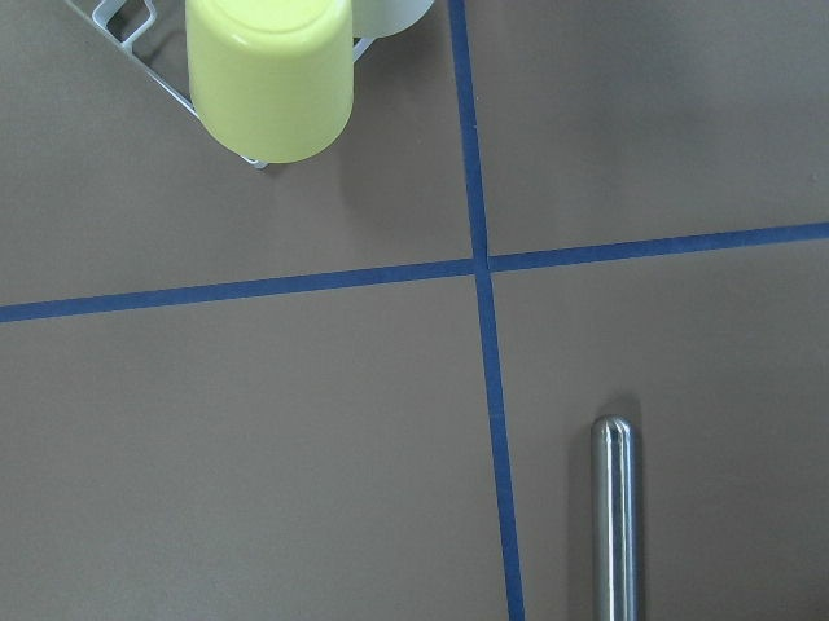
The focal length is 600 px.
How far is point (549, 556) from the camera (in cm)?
37.0
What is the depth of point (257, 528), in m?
0.37
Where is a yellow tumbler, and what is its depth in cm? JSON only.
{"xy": [268, 61], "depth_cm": 21.5}
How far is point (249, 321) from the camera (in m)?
0.37
